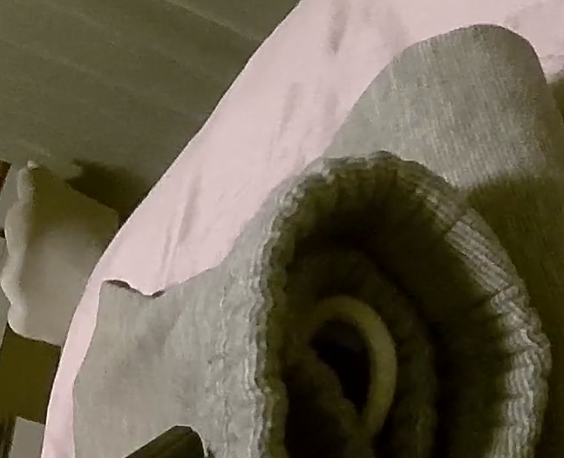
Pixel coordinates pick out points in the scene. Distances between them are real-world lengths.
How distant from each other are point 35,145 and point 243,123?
157.1cm

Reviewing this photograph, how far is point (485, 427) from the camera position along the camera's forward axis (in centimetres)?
10.8

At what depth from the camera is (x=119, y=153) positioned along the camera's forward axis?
1.830 m

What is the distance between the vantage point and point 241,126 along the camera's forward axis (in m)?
0.478

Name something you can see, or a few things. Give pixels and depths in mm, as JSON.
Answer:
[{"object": "pants", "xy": [394, 303], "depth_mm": 123}]

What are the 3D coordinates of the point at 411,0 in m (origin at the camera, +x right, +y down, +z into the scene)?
(0.058, -0.111, 0.296)

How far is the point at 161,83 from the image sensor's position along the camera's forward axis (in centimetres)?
155.7

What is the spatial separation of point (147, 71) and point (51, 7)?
0.954 ft

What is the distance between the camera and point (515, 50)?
147 millimetres

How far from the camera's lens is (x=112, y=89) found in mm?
1602

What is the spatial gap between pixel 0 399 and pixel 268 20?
1258mm

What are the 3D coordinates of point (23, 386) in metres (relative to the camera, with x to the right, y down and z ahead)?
(-0.767, 0.432, 1.749)

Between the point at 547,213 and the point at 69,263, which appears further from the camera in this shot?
the point at 69,263

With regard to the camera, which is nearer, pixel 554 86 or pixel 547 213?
pixel 547 213

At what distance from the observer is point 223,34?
140.1 cm

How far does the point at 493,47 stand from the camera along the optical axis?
14.8cm

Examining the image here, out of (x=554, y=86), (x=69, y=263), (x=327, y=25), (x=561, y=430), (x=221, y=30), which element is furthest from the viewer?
(x=69, y=263)

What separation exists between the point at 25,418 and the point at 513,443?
1.880m
